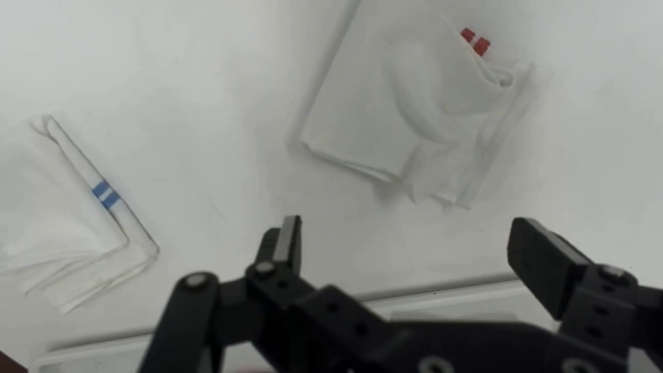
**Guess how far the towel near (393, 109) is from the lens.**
13.6 inches

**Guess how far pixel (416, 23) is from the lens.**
12.4 inches

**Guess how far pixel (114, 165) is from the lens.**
15.0 inches

